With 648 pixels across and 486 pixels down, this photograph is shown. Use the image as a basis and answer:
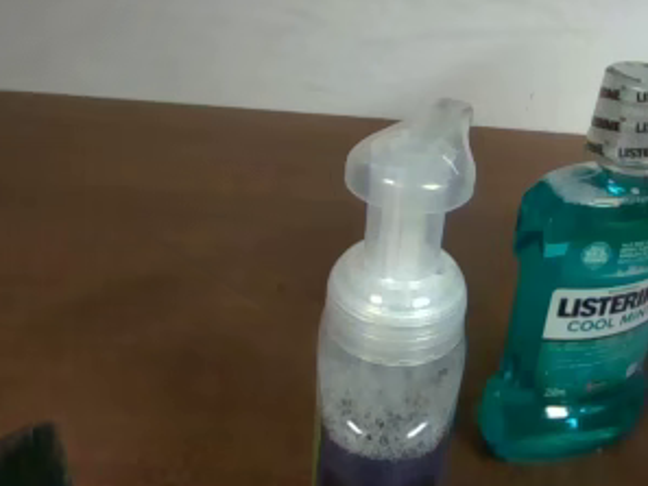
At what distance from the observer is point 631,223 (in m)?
0.235

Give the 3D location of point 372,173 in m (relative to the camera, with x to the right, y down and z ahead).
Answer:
(0.013, -0.018, 0.184)

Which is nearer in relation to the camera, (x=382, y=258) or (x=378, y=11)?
(x=382, y=258)

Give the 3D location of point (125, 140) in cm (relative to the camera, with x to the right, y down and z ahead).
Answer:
(-15.1, -8.0, 56.8)

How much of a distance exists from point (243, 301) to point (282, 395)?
0.247 ft

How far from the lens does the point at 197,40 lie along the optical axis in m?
0.598

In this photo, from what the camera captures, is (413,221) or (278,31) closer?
(413,221)

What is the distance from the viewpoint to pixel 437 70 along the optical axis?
59.2 cm

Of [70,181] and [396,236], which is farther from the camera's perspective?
[70,181]

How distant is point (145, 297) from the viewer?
0.404 metres

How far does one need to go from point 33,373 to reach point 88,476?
0.072 meters

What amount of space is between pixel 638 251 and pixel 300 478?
166 mm

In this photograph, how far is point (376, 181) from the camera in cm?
18.3

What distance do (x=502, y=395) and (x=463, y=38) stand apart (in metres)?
0.364

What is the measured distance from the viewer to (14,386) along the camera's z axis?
349 mm

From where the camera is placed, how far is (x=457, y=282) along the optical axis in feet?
0.671

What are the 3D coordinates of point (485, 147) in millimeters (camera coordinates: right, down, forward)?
(136, -81, 580)

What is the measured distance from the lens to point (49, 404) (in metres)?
0.340

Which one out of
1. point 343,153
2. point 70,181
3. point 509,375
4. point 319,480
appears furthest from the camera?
point 343,153

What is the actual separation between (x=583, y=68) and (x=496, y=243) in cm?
22.0

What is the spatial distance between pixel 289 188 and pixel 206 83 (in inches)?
6.38

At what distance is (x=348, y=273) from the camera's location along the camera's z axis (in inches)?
7.97

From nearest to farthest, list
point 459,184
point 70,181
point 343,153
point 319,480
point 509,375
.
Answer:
point 459,184, point 319,480, point 509,375, point 70,181, point 343,153
